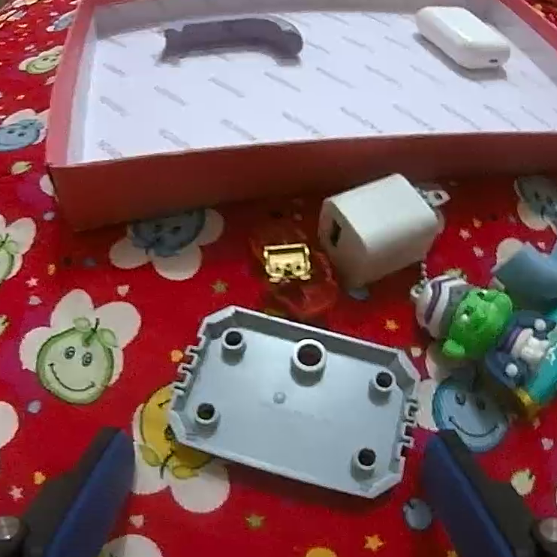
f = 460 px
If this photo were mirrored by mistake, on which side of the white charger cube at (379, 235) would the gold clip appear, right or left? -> Right.
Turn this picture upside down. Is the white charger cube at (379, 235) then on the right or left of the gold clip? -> Left.
